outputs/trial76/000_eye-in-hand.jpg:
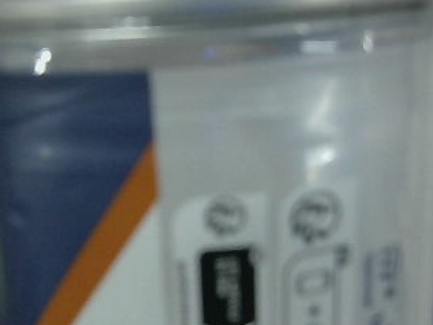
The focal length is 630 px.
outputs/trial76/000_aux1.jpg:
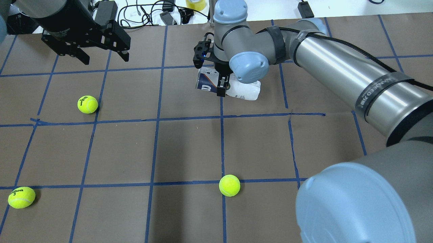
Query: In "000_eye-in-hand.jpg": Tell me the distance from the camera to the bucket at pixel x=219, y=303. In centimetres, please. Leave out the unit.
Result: 9.3
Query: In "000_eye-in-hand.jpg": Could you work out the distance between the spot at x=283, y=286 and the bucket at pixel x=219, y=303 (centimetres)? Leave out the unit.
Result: 1.4
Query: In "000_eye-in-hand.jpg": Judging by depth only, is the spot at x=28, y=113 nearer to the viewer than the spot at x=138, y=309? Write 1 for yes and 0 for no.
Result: 0
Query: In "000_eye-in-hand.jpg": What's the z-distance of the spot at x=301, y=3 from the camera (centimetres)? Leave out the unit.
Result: 13.1
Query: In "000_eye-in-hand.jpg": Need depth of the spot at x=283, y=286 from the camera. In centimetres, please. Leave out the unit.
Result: 10.2
